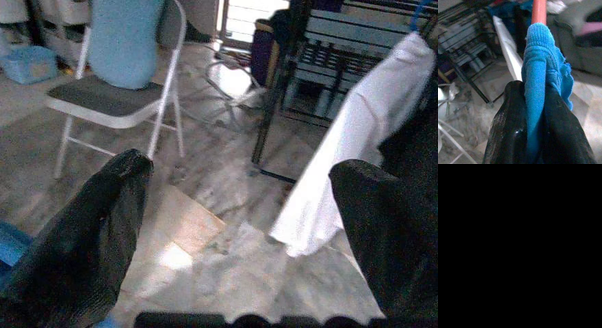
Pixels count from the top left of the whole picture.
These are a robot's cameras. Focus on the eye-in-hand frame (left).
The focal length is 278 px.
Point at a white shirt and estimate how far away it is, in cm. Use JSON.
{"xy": [356, 143], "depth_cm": 69.7}
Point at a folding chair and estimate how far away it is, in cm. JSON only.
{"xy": [103, 100], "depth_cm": 93.5}
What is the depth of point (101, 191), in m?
0.070
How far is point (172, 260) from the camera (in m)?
0.929
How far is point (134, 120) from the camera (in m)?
0.913
